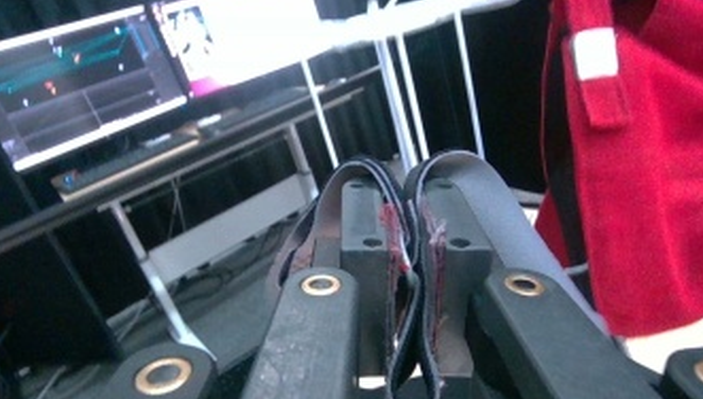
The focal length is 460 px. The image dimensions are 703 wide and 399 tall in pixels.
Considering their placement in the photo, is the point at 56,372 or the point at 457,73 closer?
the point at 457,73

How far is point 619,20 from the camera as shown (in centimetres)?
26.4

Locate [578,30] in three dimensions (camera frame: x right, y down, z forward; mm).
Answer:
(111, -82, 223)

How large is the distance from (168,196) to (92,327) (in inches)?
24.05

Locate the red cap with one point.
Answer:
[687,155]

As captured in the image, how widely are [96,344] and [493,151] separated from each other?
1.626m

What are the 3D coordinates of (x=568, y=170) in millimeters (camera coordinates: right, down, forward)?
(160, -21, 339)

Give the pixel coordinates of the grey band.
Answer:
(408, 366)

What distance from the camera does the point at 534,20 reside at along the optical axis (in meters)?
1.434

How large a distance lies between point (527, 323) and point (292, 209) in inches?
79.45

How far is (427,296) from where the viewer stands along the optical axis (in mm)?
84

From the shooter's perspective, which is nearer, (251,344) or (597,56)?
(597,56)

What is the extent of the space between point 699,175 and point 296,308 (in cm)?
24.4

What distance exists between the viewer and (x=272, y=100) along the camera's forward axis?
1769 millimetres

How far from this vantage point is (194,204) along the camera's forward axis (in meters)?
2.034

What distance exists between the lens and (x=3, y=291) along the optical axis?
5.209 ft

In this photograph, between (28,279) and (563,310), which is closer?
(563,310)

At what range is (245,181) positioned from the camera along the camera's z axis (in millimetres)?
2161

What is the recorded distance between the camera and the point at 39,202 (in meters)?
1.422
